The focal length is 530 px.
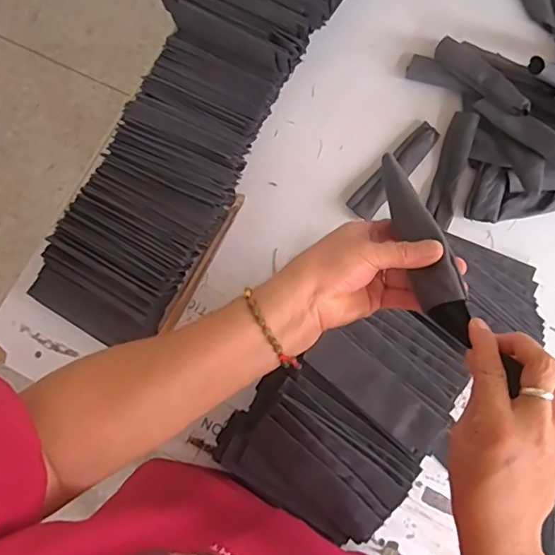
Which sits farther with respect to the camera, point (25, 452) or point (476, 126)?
point (476, 126)

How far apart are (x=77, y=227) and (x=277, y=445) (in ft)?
1.117

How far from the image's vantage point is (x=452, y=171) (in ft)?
2.073

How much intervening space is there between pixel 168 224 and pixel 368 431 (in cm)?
32.2

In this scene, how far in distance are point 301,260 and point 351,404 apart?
0.200m

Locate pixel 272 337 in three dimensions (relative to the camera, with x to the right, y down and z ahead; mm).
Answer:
(-2, 43, 396)

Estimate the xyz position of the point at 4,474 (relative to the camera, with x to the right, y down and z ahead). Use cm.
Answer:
(-14.6, 10.5, 31.7)

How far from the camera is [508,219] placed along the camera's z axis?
0.634 m

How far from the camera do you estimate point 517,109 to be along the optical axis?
1.935 ft

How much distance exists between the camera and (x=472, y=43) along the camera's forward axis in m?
0.641

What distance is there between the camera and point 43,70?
1.596 meters

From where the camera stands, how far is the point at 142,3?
1.613 m

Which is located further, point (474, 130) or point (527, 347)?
point (474, 130)

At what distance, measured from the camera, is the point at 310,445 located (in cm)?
53.5

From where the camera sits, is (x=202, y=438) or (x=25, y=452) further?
(x=202, y=438)

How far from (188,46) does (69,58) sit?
3.629ft

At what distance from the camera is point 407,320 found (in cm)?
56.6

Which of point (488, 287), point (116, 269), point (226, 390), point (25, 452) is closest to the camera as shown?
point (25, 452)

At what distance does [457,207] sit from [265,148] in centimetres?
25.6

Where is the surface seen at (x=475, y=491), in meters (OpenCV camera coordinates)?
(0.124, 0.132, 0.334)

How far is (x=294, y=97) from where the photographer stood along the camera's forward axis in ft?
2.244

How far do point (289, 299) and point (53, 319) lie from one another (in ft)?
1.316

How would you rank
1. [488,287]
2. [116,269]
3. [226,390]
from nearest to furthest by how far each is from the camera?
1. [226,390]
2. [488,287]
3. [116,269]
